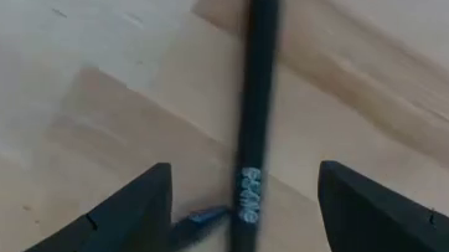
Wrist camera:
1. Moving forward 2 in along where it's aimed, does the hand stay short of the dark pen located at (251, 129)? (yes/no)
no
